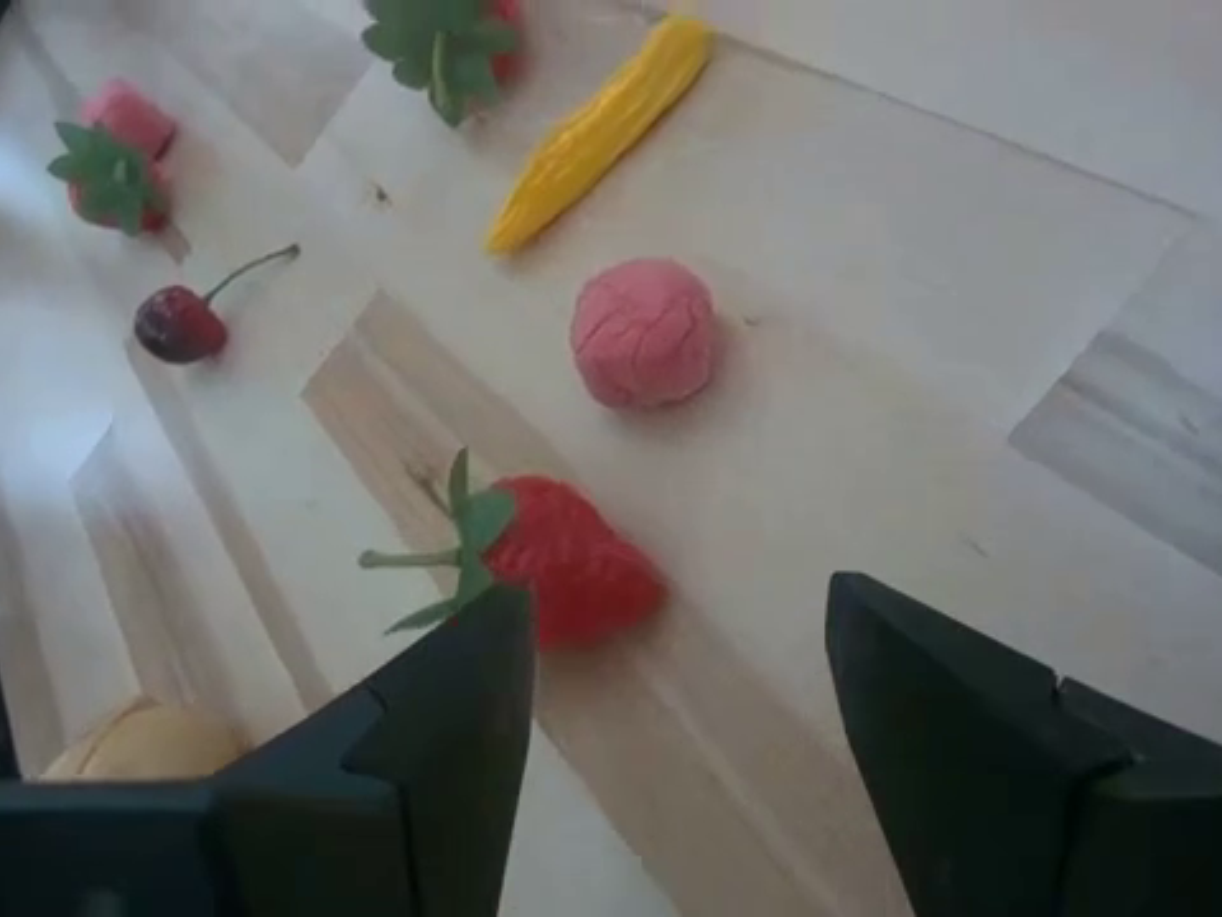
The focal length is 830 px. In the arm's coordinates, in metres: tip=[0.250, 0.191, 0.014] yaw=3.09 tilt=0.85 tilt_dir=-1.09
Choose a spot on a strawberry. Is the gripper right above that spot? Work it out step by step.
Strawberry: at (540, 546)
Going straight down, the gripper lands at: (773, 636)
Gap right in the picture ≈ -0.030 m
Gap up in the picture ≈ 0.013 m
Picture right, in the arm's axes = (cos(yaw), sin(yaw)) = (cos(3.09), sin(3.09)) = (-0.999, 0.052)
Picture up, in the arm's axes = (-sin(yaw), cos(yaw)) = (-0.052, -0.999)
Move = gap right · picture right + gap up · picture up = -0.030 · (-0.999, 0.052) + 0.013 · (-0.052, -0.999) = (0.029, -0.015) m
Goal = tip + move = (0.250, 0.191) + (0.029, -0.015) = (0.279, 0.176) m
Distance to move = √(0.029² + (-0.015)²) = 0.033 m
Lined up (within 0.02 m)? 0.033 ≥ 0.02, so no
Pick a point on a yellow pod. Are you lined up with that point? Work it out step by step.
Yellow pod: at (591, 138)
Going straight down, the gripper lands at: (773, 636)
Gap right in the picture ≈ -0.032 m
Gap up in the picture ≈ 0.111 m
Picture right, in the arm's axes = (cos(yaw), sin(yaw)) = (cos(3.09), sin(3.09)) = (-0.999, 0.052)
Picture up, in the arm's axes = (-sin(yaw), cos(yaw)) = (-0.052, -0.999)
Move = gap right · picture right + gap up · picture up = -0.032 · (-0.999, 0.052) + 0.111 · (-0.052, -0.999) = (0.026, -0.113) m
Goal = tip + move = (0.250, 0.191) + (0.026, -0.113) = (0.276, 0.078) m
Distance to move = √(0.026² + (-0.113)²) = 0.116 m
Lined up (within 0.02 m)? 0.116 ≥ 0.02, so no
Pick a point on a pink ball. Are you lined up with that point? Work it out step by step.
Pink ball: at (642, 319)
Going straight down, the gripper lands at: (773, 636)
Gap right in the picture ≈ -0.014 m
Gap up in the picture ≈ 0.053 m
Picture right, in the arm's axes = (cos(yaw), sin(yaw)) = (cos(3.09), sin(3.09)) = (-0.999, 0.052)
Picture up, in the arm's axes = (-sin(yaw), cos(yaw)) = (-0.052, -0.999)
Move = gap right · picture right + gap up · picture up = -0.014 · (-0.999, 0.052) + 0.053 · (-0.052, -0.999) = (0.011, -0.054) m
Goal = tip + move = (0.250, 0.191) + (0.011, -0.054) = (0.261, 0.137) m
Distance to move = √(0.011² + (-0.054)²) = 0.055 m
Lined up (within 0.02 m)? 0.055 ≥ 0.02, so no
